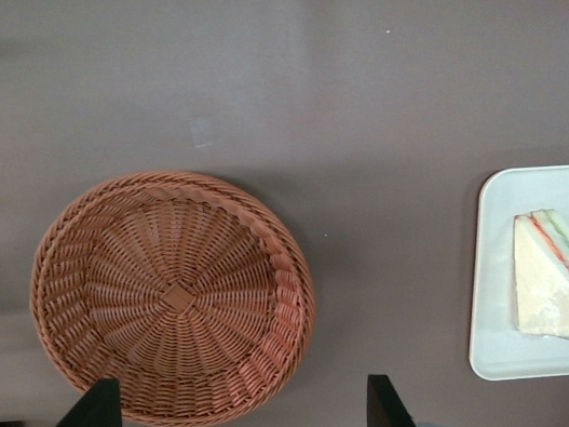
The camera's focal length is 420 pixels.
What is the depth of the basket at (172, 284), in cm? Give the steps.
Actual size ≈ 29.2 cm
Opposite edges: (53, 225), (294, 371)
Apparent size = √((294 − 53)² + (371 − 225)²) = 282 px
Depth = focal length × actual size ÷ apparent size = 420 × 29.2 ÷ 282 = 43.5 cm
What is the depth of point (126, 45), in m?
0.428
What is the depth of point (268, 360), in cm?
47.9
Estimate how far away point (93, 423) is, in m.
0.115
